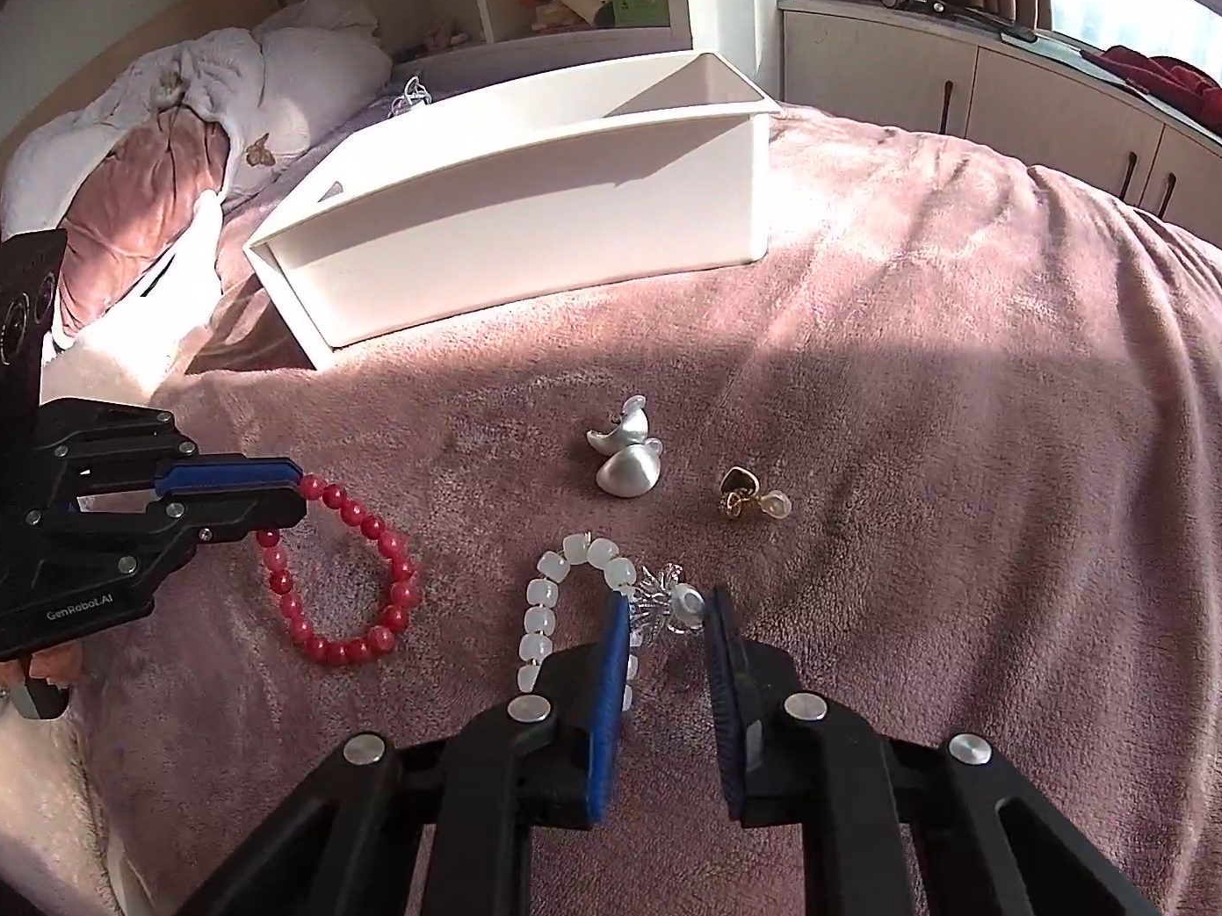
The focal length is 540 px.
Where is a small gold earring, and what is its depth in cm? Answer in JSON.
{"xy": [740, 486], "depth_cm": 19.6}
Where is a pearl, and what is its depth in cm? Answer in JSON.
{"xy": [549, 562], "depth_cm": 18.5}
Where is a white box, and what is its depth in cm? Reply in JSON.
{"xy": [613, 169], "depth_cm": 23.7}
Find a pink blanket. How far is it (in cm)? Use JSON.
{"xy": [1072, 455], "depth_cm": 17.6}
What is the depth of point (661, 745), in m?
0.144
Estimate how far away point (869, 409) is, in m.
0.208
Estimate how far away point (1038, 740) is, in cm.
12.2
